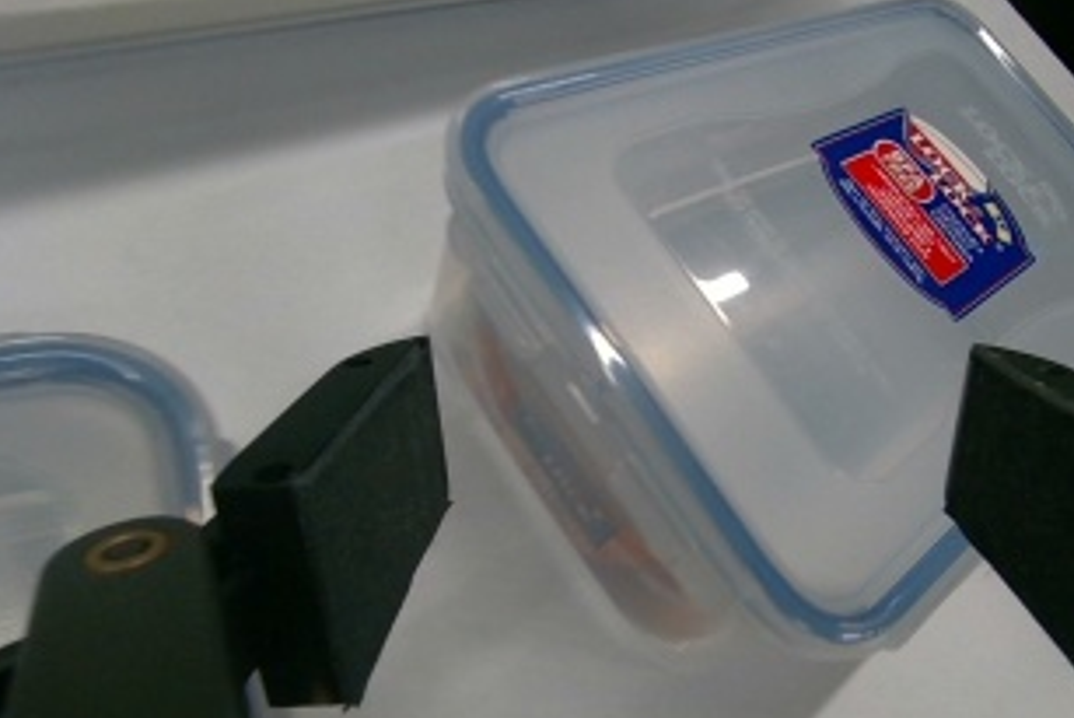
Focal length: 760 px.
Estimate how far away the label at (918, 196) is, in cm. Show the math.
Real span ≈ 5.1 cm
Edges: (861, 124), (993, 292)
Span in the image = √((993 - 861)² + (292 - 124)²) = 214 px
Distance = focal length × real span / span in the image = 760 × 5.1 / 214 = 18.1 cm
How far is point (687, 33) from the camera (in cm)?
29.5
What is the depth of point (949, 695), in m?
0.210
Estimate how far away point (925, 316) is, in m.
0.161
